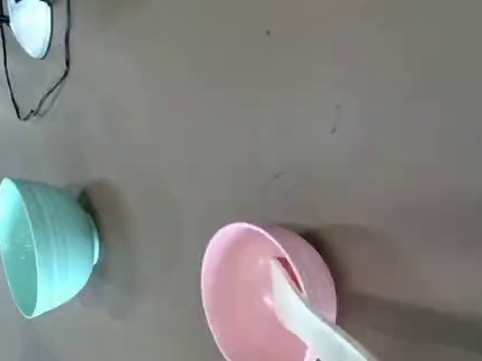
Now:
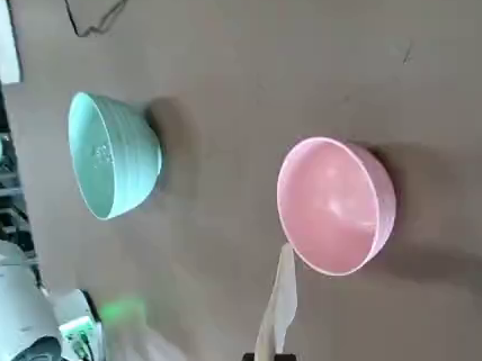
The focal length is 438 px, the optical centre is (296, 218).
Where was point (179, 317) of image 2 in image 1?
out of view
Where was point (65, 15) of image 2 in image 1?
[9, 100]
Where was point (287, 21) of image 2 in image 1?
[212, 95]
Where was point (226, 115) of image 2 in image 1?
[158, 197]
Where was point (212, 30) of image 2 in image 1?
[141, 108]
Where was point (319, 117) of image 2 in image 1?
[249, 197]
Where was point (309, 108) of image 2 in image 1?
[238, 187]
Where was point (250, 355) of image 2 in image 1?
on the gripper
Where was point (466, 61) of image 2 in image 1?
[399, 128]
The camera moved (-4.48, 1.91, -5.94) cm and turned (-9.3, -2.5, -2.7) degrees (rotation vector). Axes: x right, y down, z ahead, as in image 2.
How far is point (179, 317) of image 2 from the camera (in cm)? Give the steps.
Match in image 1: out of view, so can't triangulate
Depth by eye ≈ 79.2 cm
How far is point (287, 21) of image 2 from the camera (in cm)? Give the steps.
Match in image 1: (212, 95)
Lens distortion: small
Without the rotation = (212, 95) rotated by (9.3, 2.5, 2.7) degrees = (235, 11)
Parallax in x = 235 − 287 = -52 px
Pixels from centre = 235 − 296 = -61 px
Depth = (focal length × move right − pixels from centre × move ahead) / parallax = (438 × (-4.48) − (-61) × (-5.94)) / (-52) = (-1962.24 − 362.34) / (-52) = -2324.58 / (-52) = 44.7 cm
